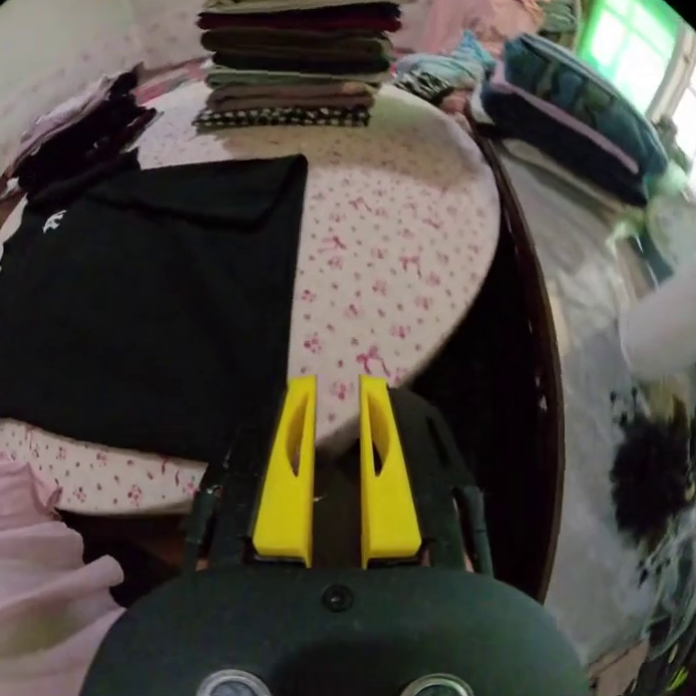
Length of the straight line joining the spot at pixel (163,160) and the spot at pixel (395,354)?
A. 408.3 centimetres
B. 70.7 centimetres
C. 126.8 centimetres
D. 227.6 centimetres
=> B
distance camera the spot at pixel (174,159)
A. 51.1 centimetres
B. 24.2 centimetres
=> A
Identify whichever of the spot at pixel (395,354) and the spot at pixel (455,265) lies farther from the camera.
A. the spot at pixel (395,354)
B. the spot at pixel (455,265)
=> B
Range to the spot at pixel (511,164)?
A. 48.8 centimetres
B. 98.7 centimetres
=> A
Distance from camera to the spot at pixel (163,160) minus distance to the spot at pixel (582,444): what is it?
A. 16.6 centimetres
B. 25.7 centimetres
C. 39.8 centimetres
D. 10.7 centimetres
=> B
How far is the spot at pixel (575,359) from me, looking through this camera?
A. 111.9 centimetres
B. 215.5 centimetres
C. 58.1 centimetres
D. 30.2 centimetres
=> D
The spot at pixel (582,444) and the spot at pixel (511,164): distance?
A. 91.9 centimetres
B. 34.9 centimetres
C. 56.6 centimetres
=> C
